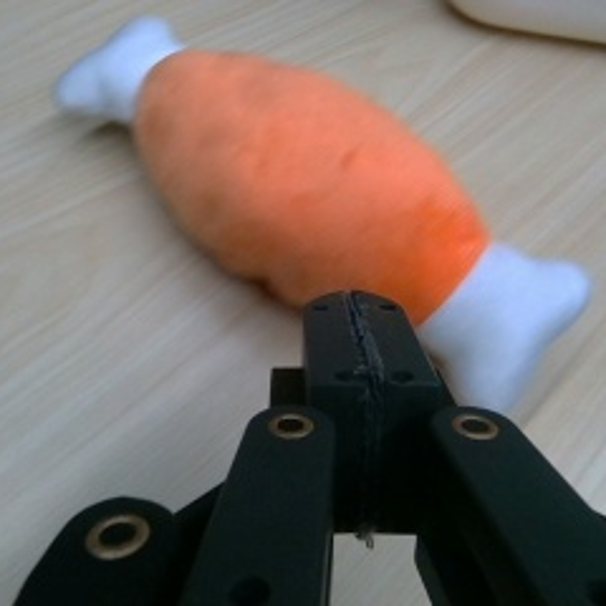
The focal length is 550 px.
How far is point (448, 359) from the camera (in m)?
0.156
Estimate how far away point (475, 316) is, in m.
0.150
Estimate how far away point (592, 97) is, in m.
0.261
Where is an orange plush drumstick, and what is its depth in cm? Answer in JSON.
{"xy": [309, 193], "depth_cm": 15.0}
